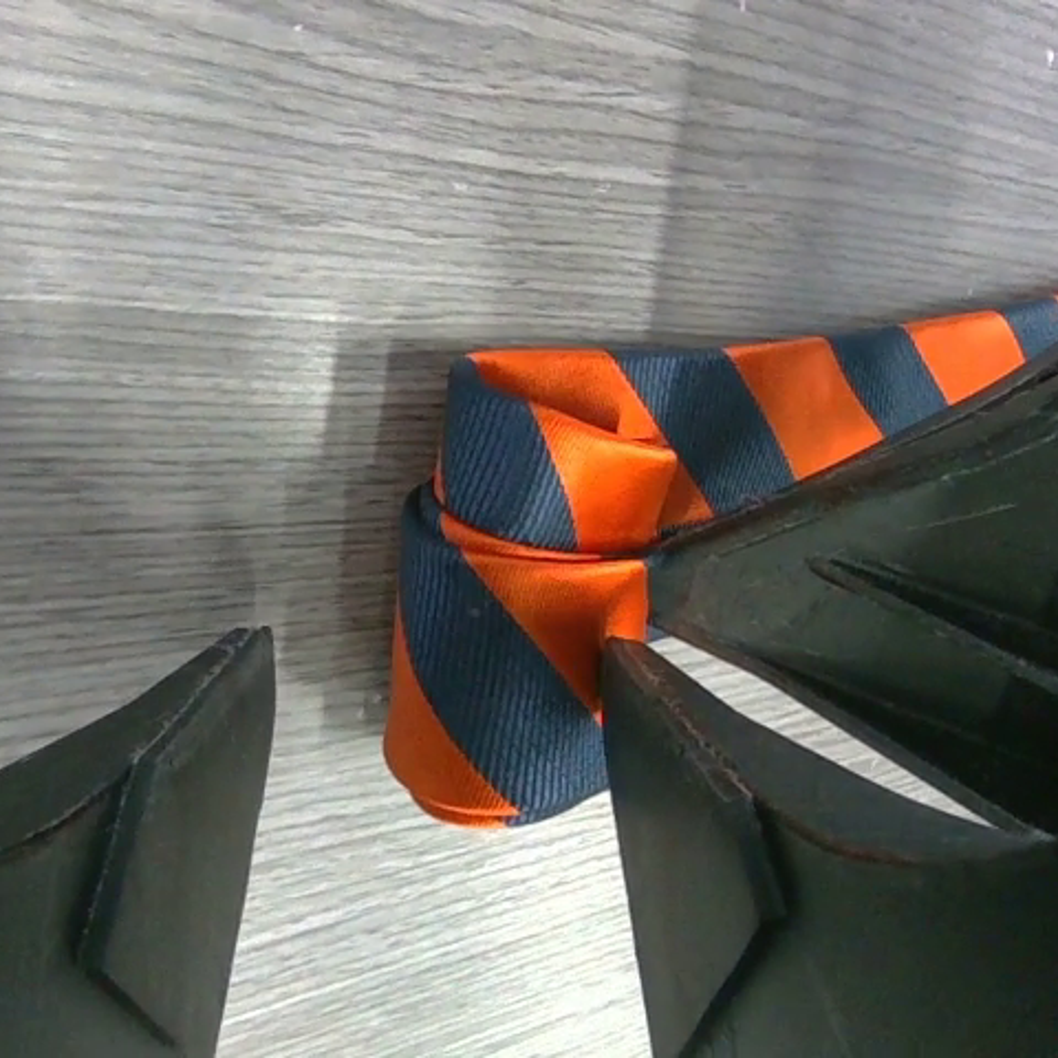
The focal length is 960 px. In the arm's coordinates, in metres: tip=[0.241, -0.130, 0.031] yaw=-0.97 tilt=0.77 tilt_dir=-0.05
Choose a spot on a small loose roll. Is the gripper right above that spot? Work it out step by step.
Small loose roll: pixel (519, 662)
Going straight down, the gripper lands at: (433, 648)
Error right in the image ≈ 0.009 m
Error up in the image ≈ 0.000 m
Image right, in the arm's axes = (cos(yaw), sin(yaw)) = (cos(-0.97), sin(-0.97)) = (0.565, -0.825)
Image up, in the arm's axes = (-sin(yaw), cos(yaw)) = (0.825, 0.565)
Move = error right * image right + error up * image up = 0.009 * (0.565, -0.825) + 0.000 * (0.825, 0.565) = (0.005, -0.007) m
Target = tip + move = (0.241, -0.130) + (0.005, -0.007) = (0.246, -0.137) m
Distance to move = sqrt(0.005^2 + (-0.007)^2) = 0.009 m
Lined up (within 0.02 m)? 0.009 < 0.02, so yes
